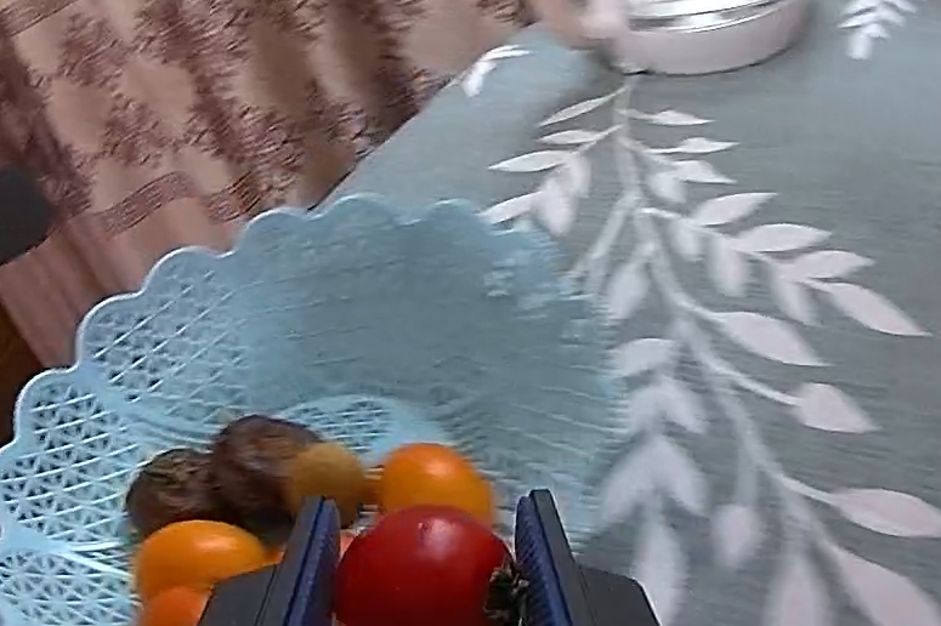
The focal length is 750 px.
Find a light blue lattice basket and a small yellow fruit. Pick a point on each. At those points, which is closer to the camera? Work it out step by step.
Light blue lattice basket: at (356, 319), depth ≈ 30.5 cm
Small yellow fruit: at (328, 467), depth ≈ 22.6 cm
Comparison: 22.6 < 30.5
Closer: small yellow fruit
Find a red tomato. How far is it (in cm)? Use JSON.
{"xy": [423, 598], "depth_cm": 10.4}
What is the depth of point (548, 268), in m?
0.247
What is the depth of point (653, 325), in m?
0.279
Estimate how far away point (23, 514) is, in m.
0.233
